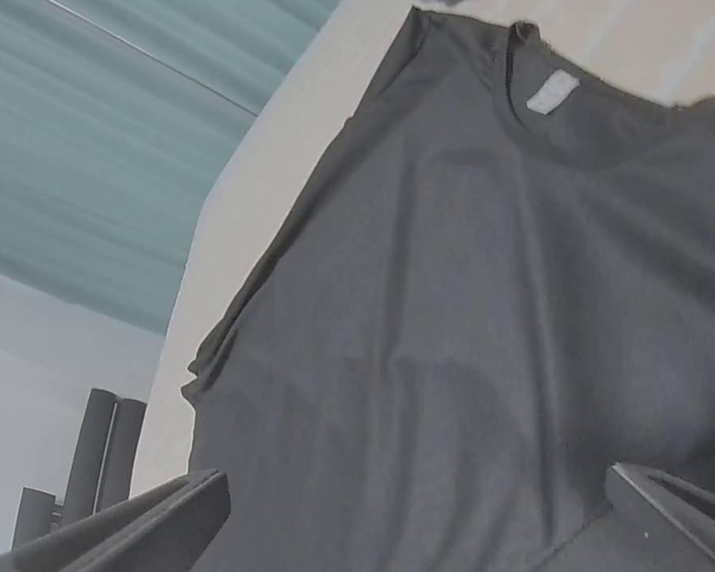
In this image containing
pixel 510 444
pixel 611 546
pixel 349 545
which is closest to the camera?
pixel 611 546

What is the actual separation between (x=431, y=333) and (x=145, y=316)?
270.8 cm

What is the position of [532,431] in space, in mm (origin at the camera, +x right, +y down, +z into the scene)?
(73, 63, 162)

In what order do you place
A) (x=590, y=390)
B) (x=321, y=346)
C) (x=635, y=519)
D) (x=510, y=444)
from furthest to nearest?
(x=321, y=346) → (x=510, y=444) → (x=590, y=390) → (x=635, y=519)

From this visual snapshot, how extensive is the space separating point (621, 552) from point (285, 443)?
0.890 feet

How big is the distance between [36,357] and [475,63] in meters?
2.697

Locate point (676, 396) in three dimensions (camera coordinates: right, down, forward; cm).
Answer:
(11.1, 4.0, 11.9)

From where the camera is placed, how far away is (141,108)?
1.618 m

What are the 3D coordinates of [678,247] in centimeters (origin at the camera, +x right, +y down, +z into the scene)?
(12.7, -1.5, 13.6)

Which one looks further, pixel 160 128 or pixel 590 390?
pixel 160 128

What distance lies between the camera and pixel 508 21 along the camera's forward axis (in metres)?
0.307

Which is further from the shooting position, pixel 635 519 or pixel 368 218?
pixel 368 218

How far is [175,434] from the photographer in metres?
0.664

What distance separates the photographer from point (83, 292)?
7.648 feet

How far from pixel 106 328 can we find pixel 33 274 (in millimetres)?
558

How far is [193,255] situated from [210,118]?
776 millimetres

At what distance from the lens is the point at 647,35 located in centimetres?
18.3

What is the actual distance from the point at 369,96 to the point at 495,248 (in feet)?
0.917

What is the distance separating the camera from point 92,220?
199.8 cm

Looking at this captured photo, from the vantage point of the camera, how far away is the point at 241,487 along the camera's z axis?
1.228ft

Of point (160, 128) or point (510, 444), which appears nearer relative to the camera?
point (510, 444)

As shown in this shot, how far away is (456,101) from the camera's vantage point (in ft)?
1.018

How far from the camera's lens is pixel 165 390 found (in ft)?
2.809
